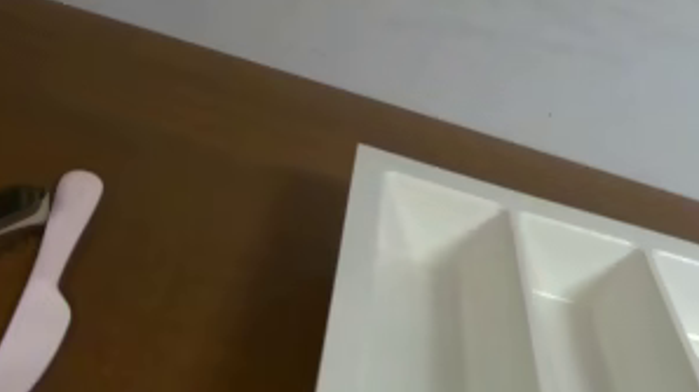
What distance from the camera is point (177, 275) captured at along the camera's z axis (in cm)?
37.7

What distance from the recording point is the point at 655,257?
0.434 metres

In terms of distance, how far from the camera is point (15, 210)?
1.221 ft

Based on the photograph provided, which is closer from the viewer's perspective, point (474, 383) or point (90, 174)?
point (474, 383)

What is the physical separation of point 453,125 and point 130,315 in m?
0.359

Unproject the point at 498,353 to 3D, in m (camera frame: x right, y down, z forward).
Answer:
(0.071, 0.075, 0.359)

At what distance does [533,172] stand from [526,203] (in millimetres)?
165

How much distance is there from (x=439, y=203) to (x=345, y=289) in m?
0.127

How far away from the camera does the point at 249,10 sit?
61.3 centimetres

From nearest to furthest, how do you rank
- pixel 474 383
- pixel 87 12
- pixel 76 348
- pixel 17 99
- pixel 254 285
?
1. pixel 76 348
2. pixel 474 383
3. pixel 254 285
4. pixel 17 99
5. pixel 87 12

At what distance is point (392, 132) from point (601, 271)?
0.210 metres

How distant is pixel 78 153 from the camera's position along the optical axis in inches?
17.44

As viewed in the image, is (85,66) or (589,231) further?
(85,66)

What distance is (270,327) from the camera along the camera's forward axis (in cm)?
36.4

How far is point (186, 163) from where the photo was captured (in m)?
0.468

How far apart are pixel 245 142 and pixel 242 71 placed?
0.115 meters

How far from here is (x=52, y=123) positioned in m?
0.463

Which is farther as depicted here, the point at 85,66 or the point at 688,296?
the point at 85,66

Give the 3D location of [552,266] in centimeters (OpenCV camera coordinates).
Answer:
(11.8, 4.1, 43.8)

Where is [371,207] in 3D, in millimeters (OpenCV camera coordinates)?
(11, 6, 387)

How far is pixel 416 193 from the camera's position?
43.2 cm

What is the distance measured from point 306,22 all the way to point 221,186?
211 millimetres

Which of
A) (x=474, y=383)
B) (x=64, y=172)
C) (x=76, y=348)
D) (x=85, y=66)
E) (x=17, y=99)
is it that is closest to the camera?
(x=76, y=348)
